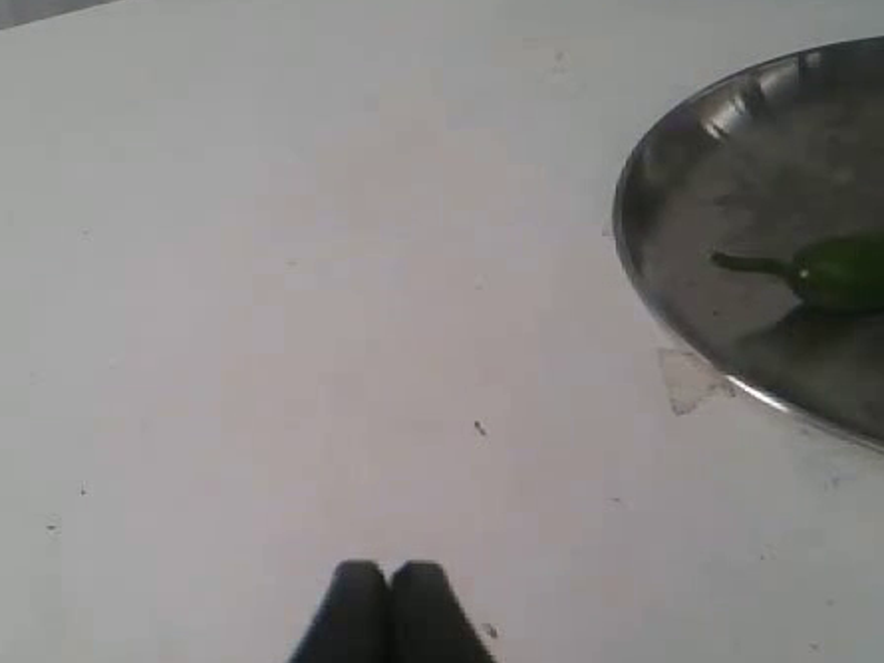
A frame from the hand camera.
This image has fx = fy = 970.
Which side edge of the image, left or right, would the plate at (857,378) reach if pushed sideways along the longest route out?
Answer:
left
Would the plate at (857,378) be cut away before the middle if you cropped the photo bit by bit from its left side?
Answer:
no
